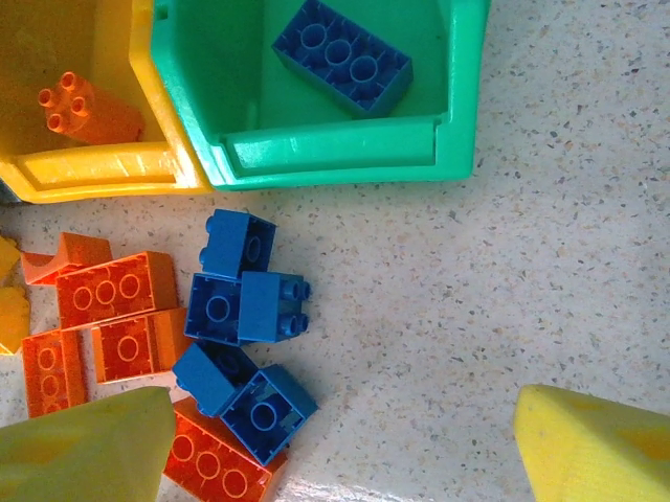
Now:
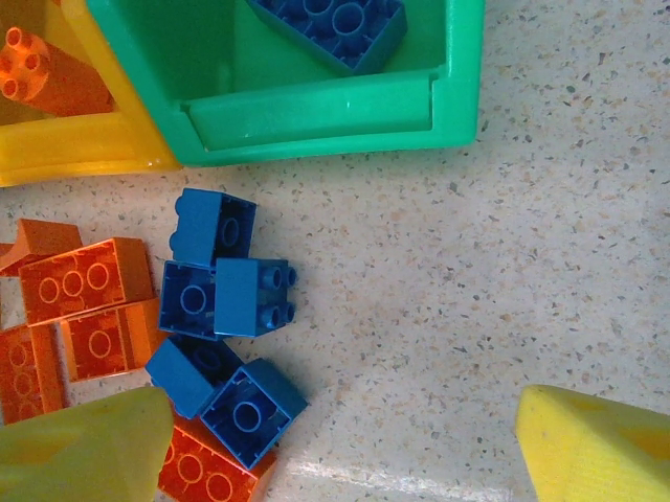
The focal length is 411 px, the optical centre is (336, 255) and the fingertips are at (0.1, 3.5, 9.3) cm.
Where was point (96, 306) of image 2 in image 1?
[127, 314]
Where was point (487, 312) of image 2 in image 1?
[481, 325]
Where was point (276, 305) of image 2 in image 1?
[294, 315]
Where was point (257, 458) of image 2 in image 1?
[271, 455]
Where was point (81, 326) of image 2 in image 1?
[111, 332]
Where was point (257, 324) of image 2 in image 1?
[277, 331]
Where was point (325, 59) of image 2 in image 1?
[342, 101]
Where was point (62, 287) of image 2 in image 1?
[95, 295]
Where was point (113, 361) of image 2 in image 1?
[140, 364]
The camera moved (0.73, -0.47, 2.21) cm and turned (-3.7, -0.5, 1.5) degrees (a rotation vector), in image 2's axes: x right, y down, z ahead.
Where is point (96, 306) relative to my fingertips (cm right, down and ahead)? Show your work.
Match in image 1: (127, 314)
Lens distortion: small
Corrected for the turn = (127, 314) rotated by (3.7, 0.5, -1.5) degrees = (134, 292)
Shift in x = 134 - 96 = 38 px
Pixels from centre = 134 - 336 = -202 px
Depth = (focal length * move right - pixels from centre * move ahead) / shift = (411 * 0.73 - (-202) * 2.21) / 38 = (300.03 - (-446.42)) / 38 = 746.45 / 38 = 19.6 cm
Right of the camera: about -11.6 cm
Down from the camera: about 2.5 cm
From the fingertips = (right, down, depth) - fingertips = (-11.6, 2.5, 19.6) - (0.1, 3.5, 9.3) = (-11.7, -1.0, 10.3) cm
Would closing now pinch that exact spot? no
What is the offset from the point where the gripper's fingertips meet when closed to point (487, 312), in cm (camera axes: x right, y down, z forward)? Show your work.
Match in image 1: (481, 325)
Lens distortion: small, but the shift is too small to rely on once the turn is undone
Depth by eye: about 16.9 cm
Right of the camera = (x - centre x) * depth / focal length = (487 - 336) * 16.9 / 411 = 6.2 cm
Down from the camera = (y - centre y) * depth / focal length = (312 - 255) * 16.9 / 411 = 2.3 cm
From the fingertips = (right, down, depth) - fingertips = (6.2, 2.3, 16.9) - (0.1, 3.5, 9.3) = (6.1, -1.2, 7.6) cm
Would closing now pinch that exact spot? no
